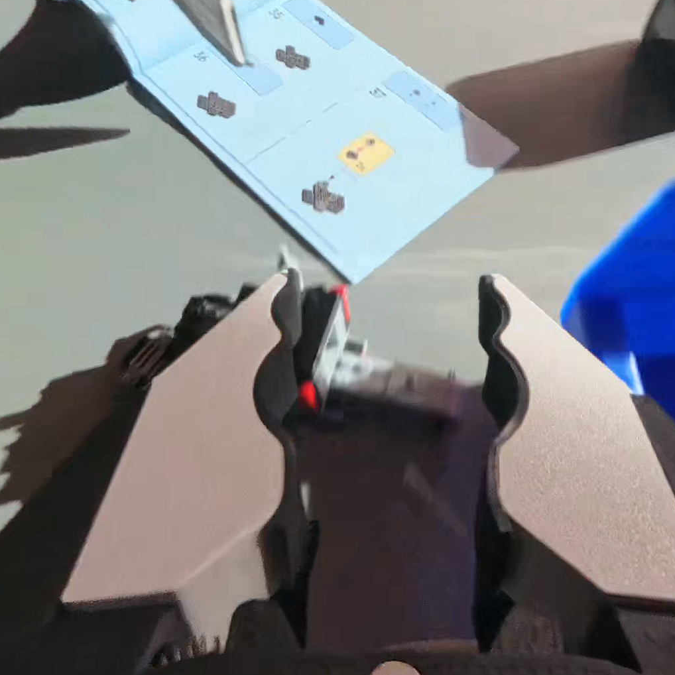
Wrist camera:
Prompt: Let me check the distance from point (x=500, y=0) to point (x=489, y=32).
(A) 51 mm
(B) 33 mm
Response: B

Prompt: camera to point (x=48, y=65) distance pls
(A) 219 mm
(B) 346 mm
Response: B

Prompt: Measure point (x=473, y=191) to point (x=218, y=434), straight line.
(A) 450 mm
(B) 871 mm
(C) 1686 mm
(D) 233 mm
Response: D

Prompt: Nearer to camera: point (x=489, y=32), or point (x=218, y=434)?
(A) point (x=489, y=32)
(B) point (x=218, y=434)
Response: B

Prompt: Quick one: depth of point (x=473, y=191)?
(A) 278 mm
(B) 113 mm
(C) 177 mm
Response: A

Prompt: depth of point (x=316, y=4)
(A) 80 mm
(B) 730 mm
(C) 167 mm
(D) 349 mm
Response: D

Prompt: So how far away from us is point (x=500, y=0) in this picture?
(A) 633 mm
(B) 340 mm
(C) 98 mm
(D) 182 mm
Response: B

